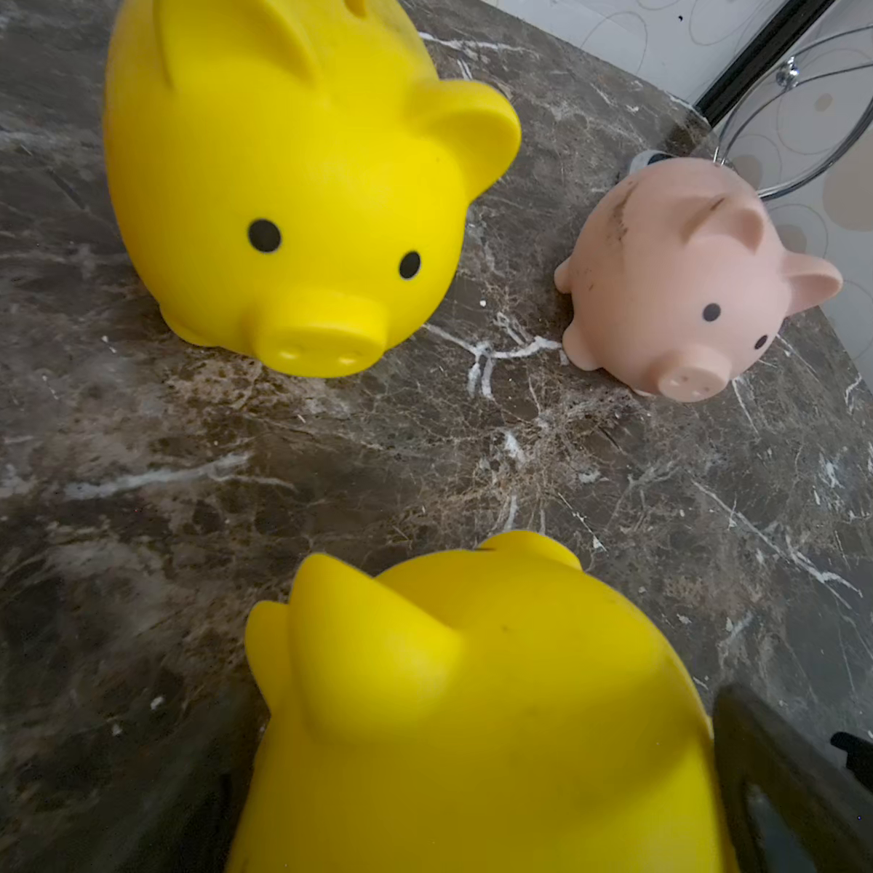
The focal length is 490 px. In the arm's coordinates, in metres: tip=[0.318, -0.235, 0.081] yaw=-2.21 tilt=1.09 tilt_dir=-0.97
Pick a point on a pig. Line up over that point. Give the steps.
Pig: at (300, 158)
Spot straight below the gripper: (481, 712)
Gap right in the picture ≈ -0.056 m
Gap up in the picture ≈ 0.100 m
Picture right, in the arm's axes = (cos(yaw), sin(yaw)) = (cos(-2.21), sin(-2.21)) = (-0.597, -0.803)
Picture up, in the arm's axes = (-sin(yaw), cos(yaw)) = (0.803, -0.597)
Move = gap right × picture right + gap up × picture up = -0.056 × (-0.597, -0.803) + 0.100 × (0.803, -0.597) = (0.114, -0.015) m
Target = tip + move = (0.318, -0.235) + (0.114, -0.015) = (0.432, -0.250) m
Distance to move = √(0.114² + (-0.015)²) = 0.115 m
Lined up already (within 0.02 m)? 0.115 ≥ 0.02, so no
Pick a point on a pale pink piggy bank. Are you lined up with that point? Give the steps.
Pale pink piggy bank: at (683, 277)
Spot straight below the gripper: (481, 712)
Gap right in the picture ≈ 0.101 m
Gap up in the picture ≈ 0.160 m
Picture right, in the arm's axes = (cos(yaw), sin(yaw)) = (cos(-2.21), sin(-2.21)) = (-0.597, -0.803)
Picture up, in the arm's axes = (-sin(yaw), cos(yaw)) = (0.803, -0.597)
Move = gap right × picture right + gap up × picture up = 0.101 × (-0.597, -0.803) + 0.160 × (0.803, -0.597) = (0.068, -0.177) m
Target = tip + move = (0.318, -0.235) + (0.068, -0.177) = (0.386, -0.412) m
Distance to move = √(0.068² + (-0.177)²) = 0.190 m
Lined up (within 0.02 m)? 0.190 ≥ 0.02, so no
